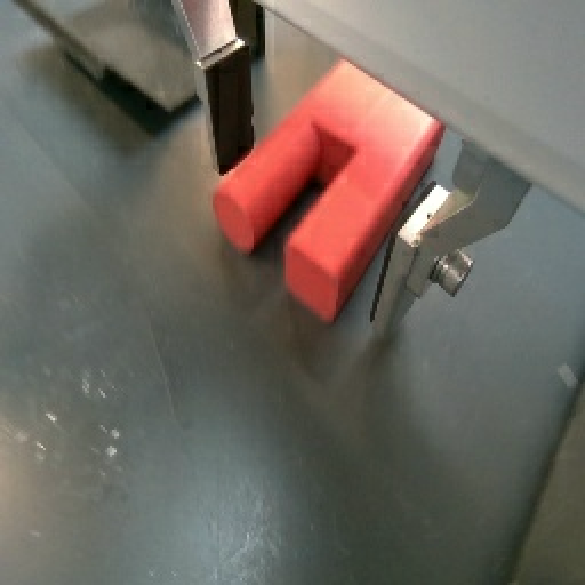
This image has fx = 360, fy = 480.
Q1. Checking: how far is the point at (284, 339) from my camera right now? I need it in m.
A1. approx. 0.138 m

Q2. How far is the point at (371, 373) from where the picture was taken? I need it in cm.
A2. approx. 13.1 cm

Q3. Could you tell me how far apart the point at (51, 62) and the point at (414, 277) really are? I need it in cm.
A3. approx. 24.9 cm

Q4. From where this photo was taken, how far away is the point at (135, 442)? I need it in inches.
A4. approx. 4.7 in

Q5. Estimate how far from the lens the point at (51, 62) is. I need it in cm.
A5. approx. 22.9 cm

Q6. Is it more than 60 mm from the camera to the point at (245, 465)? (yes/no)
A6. yes

